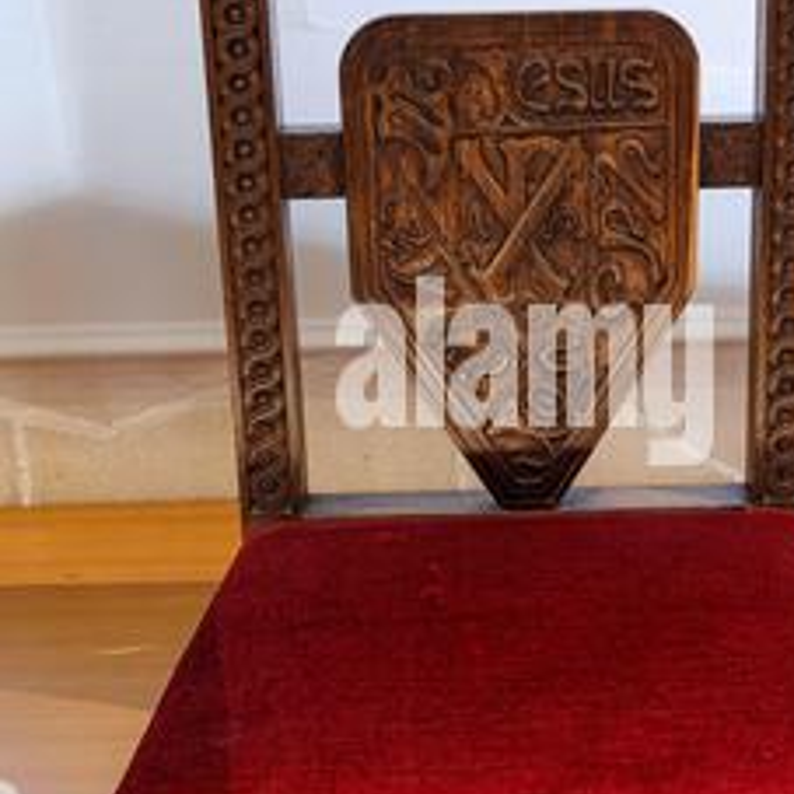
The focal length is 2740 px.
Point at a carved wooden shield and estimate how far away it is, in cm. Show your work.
Position in the image: (522, 218)
Edge pixels: (519, 15), (529, 505)
Span in the image = sqrt((529 - 519)^2 + (505 - 15)^2) = 490 px
Physical span: about 33.8 cm
Depth = focal length * physical span / span in the image = 2740 * 33.8 / 490 = 189.0 cm
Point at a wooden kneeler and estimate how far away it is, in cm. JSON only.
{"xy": [512, 236], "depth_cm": 189.7}
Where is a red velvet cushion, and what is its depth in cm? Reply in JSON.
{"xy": [536, 701], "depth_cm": 170.6}
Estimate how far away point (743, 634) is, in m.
1.765
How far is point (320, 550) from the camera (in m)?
1.904
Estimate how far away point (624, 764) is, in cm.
165.8
